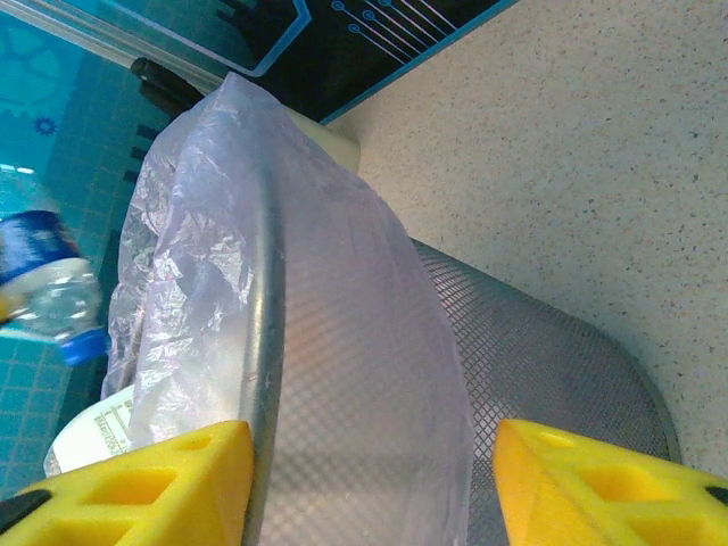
distance the spot at pixel x=270, y=360 to the spot at pixel x=662, y=18 (cm) = 41.7
the spot at pixel x=607, y=110 depth estimate (cm) = 36.1
nearest to cam (the spot at pixel x=151, y=330|the spot at pixel x=662, y=18) = spot at pixel x=151, y=330
the spot at pixel x=270, y=360 depth from viewpoint (cm) = 8.9
